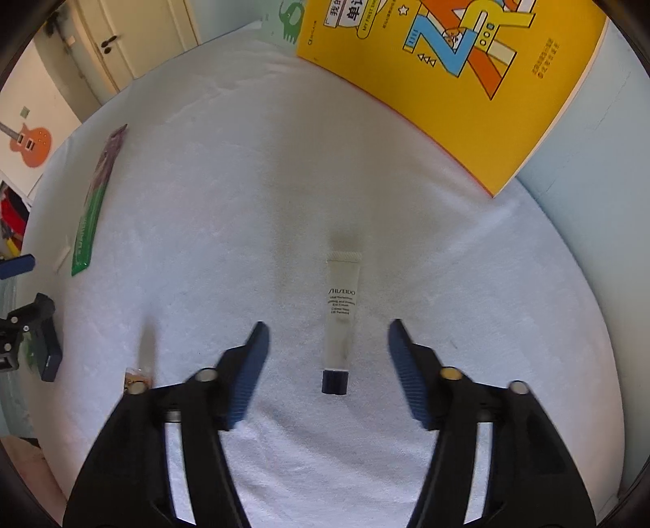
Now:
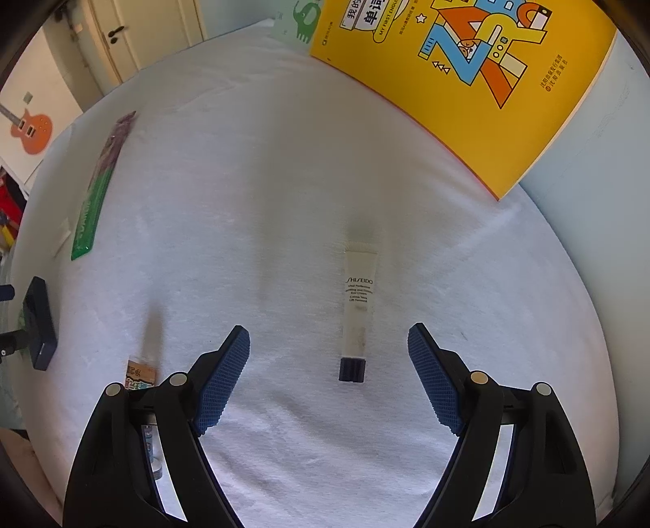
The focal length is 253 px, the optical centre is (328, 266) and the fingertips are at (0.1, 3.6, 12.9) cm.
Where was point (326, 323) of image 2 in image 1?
[310, 335]
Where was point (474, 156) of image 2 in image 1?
[466, 152]
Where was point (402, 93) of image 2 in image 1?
[389, 90]
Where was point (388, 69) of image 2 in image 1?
[374, 65]
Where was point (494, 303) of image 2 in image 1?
[489, 308]
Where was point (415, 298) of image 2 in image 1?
[403, 306]
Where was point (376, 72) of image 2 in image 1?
[362, 69]
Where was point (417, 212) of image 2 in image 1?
[405, 216]
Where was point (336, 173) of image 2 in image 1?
[322, 179]
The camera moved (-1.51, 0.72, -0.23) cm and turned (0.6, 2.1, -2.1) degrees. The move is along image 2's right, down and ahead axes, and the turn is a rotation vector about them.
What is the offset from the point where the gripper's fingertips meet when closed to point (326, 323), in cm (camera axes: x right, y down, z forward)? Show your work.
Match in image 1: (310, 335)
Lens distortion: small
Corrected for the turn = (310, 335) rotated by (-0.6, -2.1, 2.1) degrees = (298, 337)
Parallax in x = 298 − 326 = -28 px
Pixels from centre = 298 − 328 = -30 px
Depth = (focal length × move right − pixels from centre × move ahead) / parallax = (253 × (-1.51) − (-30) × (-0.23)) / (-28) = (-382.03 − 6.9) / (-28) = -388.93 / (-28) = 13.9 cm
Right of the camera = (x − centre x) × depth / focal length = (326 − 328) × 13.9 / 253 = -0.1 cm
Down from the camera = (y − centre y) × depth / focal length = (323 − 266) × 13.9 / 253 = 3.1 cm
Offset = (right, down, depth) − fingertips = (-0.1, 3.1, 13.9) − (0.1, 3.6, 12.9) = (-0.2, -0.5, 1.0) cm
If I closed now, would that point be between the fingertips? maybe
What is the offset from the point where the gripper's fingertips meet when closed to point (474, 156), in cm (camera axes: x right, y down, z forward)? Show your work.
Match in image 1: (466, 152)
Lens distortion: too large to triangulate
Estimated depth ≈ 17.3 cm
Right of the camera ≈ 12.4 cm
Down from the camera ≈ -9.3 cm
Offset = (right, down, depth) − fingertips = (12.4, -9.3, 17.3) − (0.1, 3.6, 12.9) = (12.3, -12.9, 4.4) cm
If I closed now, would that point be between the fingertips? no
